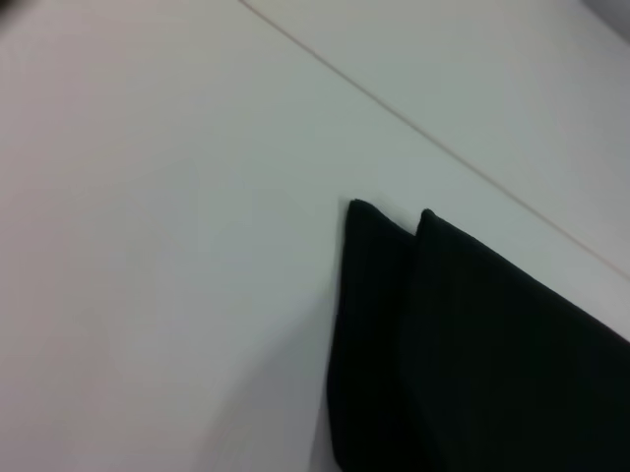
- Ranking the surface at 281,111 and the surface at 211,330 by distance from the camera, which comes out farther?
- The surface at 281,111.
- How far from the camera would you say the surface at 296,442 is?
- I'd estimate 8.5 inches.
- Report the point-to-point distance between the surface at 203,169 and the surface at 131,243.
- My estimate is 2.2 inches.
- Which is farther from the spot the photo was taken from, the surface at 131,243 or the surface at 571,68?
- The surface at 571,68 is the farther one.
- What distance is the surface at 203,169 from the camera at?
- Its depth is about 10.3 inches.
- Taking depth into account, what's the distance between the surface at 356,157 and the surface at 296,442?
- I'd say 6.6 inches.
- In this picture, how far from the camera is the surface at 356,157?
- Maybe 13.1 inches.
